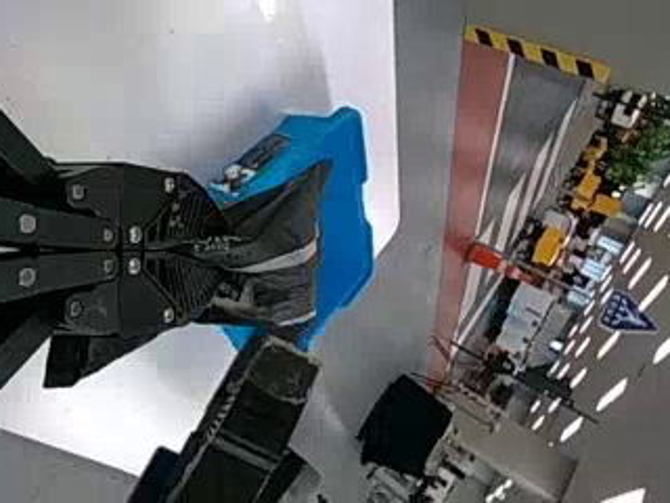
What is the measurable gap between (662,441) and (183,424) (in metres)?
5.44

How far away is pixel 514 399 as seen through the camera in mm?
7414

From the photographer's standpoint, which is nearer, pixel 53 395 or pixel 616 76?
pixel 53 395

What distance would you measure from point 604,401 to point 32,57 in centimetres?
723.7

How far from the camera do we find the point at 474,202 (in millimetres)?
4281

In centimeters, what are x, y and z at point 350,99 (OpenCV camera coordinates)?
(2.1, -19.3, 57.4)

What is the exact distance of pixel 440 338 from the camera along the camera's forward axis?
5.77m

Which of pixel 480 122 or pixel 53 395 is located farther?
pixel 480 122

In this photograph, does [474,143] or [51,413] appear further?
[474,143]

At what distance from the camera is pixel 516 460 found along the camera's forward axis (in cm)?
625.5

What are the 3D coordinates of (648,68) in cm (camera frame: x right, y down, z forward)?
(146.2, -85.9, 199.7)

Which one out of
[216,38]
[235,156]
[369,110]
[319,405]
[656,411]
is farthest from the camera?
[656,411]

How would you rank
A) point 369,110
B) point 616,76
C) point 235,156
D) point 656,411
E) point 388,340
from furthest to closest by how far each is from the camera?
point 656,411 > point 388,340 > point 616,76 > point 369,110 > point 235,156

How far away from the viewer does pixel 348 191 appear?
0.56 m

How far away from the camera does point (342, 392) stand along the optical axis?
12.037ft

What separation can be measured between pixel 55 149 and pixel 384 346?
151.74 inches

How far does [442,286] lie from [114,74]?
4.63 metres

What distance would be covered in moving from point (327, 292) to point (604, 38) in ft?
7.10

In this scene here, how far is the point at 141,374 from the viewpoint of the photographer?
0.49m

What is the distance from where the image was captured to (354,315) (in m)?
3.17

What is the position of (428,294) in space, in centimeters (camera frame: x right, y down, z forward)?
(92.5, 42.5, 443.4)

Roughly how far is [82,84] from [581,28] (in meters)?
2.41

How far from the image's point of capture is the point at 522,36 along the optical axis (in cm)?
229.3
